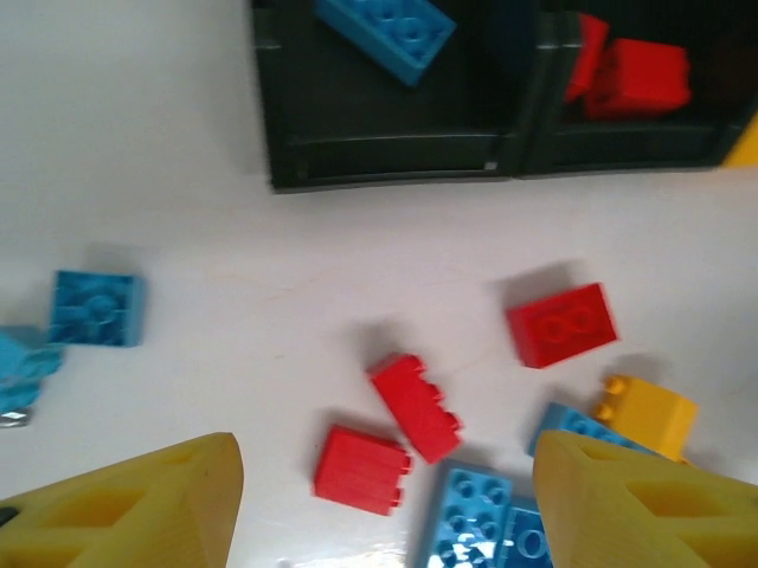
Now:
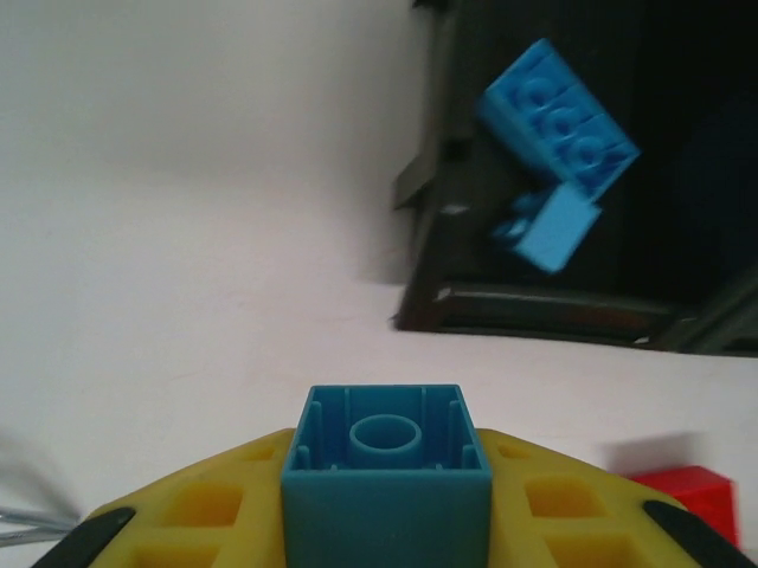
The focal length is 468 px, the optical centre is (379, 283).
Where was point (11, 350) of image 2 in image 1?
out of view
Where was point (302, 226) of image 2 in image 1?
[189, 136]
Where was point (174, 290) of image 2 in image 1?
[86, 205]
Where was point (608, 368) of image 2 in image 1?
[482, 216]
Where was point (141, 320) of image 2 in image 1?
[61, 235]
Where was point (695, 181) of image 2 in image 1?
[496, 28]
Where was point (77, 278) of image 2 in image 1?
out of view
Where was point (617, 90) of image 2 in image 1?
out of view
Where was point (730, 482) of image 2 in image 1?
[599, 283]
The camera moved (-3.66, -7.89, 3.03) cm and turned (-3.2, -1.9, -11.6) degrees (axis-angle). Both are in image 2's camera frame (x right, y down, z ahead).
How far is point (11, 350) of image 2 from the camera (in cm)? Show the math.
Same point in image 1: out of view, so can't triangulate
Depth by eye ≈ 18.2 cm
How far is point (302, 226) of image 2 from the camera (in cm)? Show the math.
Same point in image 1: (189, 136)
Lens distortion: small
With the camera's turn undone = (189, 136) rotated by (3.2, 1.9, 11.6) degrees = (239, 75)
Shift in y = 75 − 226 = -151 px
Pixels from centre = 75 − 283 = -208 px
Depth = (focal length × move down − pixels from centre × move ahead) ÷ shift = (468 × (-7.89) − (-208) × 3.03) ÷ (-151) = (-3692.52 − (-630.24)) ÷ (-151) = -3062.28 ÷ (-151) = 20.3 cm
